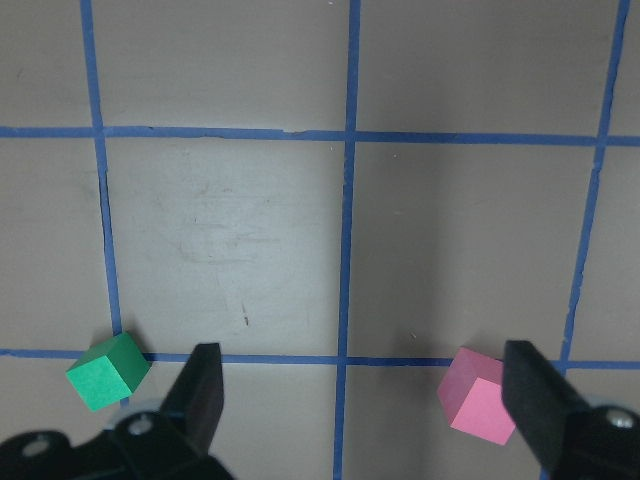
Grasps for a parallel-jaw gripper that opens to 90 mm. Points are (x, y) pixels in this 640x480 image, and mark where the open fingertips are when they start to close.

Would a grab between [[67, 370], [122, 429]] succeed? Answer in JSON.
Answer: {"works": false, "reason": "slips"}

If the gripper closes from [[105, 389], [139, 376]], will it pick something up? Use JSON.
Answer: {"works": false, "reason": "too_narrow"}

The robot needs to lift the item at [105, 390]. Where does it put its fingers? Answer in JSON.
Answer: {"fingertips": [[76, 344], [145, 391]]}

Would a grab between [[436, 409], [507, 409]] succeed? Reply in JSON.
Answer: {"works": true}

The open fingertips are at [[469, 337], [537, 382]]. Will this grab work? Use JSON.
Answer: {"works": false, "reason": "misses"}

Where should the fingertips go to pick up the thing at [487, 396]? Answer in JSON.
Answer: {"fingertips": [[437, 399], [500, 397]]}

